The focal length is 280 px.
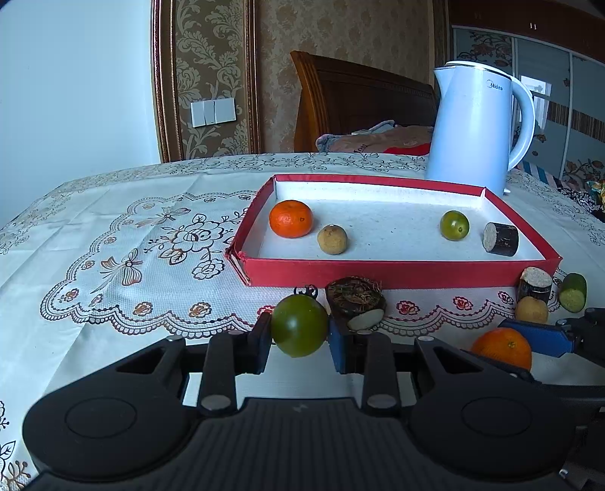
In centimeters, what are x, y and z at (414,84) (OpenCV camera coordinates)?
(90.7, -131.8, 181.9)

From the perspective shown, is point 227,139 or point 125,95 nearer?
point 125,95

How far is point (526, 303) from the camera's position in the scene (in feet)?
0.559

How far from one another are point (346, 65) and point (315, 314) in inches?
60.20

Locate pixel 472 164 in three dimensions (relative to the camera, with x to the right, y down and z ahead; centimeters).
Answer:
(27.3, -13.7, 37.0)

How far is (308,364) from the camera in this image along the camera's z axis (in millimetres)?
167

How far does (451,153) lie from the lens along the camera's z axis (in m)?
0.386

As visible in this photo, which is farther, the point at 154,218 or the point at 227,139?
the point at 227,139

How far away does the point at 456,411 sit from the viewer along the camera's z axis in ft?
0.167

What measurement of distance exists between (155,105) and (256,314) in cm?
83.9

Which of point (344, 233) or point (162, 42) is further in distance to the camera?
point (162, 42)

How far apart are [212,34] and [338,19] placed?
2.722 ft

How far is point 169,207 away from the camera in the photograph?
0.376 meters

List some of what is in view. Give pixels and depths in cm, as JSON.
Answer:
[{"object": "orange mandarin", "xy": [291, 219], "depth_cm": 27.8}, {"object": "brown cut root", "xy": [355, 298], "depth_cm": 18.6}, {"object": "red tray", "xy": [397, 272], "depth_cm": 21.1}, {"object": "white kettle", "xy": [478, 128], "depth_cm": 34.4}, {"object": "green fruit", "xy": [455, 225], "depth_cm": 27.1}, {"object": "dark cut cylinder", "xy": [501, 240], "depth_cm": 24.5}]

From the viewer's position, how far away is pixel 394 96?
5.244 ft

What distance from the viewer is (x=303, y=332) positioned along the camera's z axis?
13.5 cm

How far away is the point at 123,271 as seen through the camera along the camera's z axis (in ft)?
0.794

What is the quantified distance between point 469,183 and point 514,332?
33.3 centimetres
